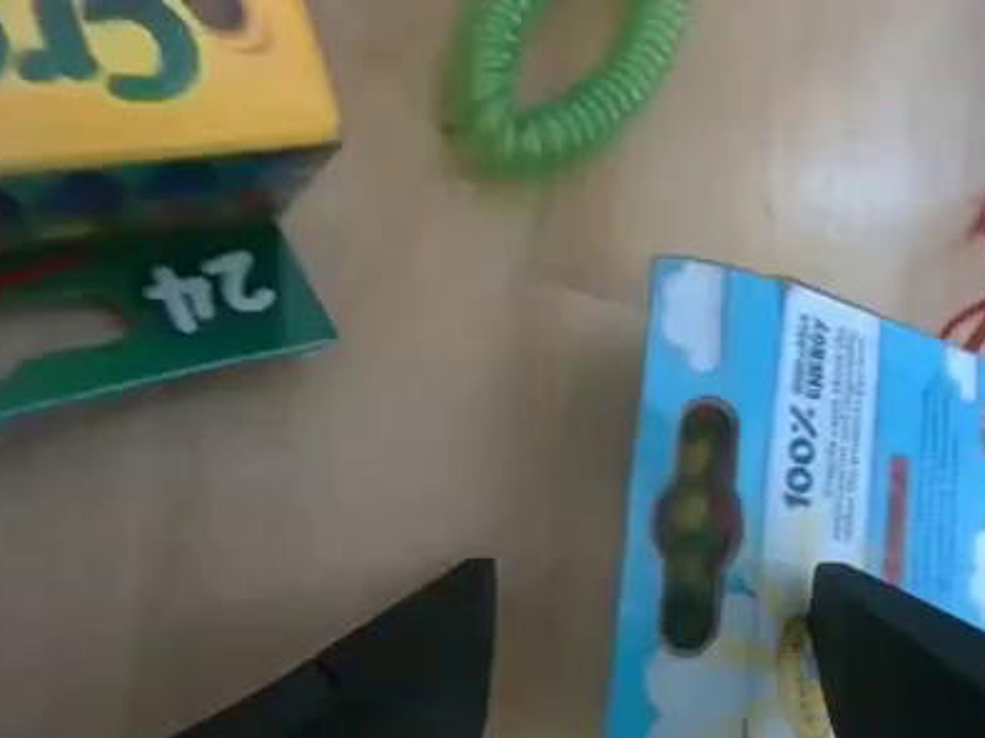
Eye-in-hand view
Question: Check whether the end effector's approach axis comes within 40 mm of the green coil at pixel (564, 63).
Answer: no

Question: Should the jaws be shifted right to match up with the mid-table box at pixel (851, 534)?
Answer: yes

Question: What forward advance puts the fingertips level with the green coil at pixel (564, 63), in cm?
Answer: 4.5

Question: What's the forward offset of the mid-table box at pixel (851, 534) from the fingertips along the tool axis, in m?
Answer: 0.009

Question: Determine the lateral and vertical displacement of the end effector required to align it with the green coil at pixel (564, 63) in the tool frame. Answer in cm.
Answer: left 1.6; up 6.8

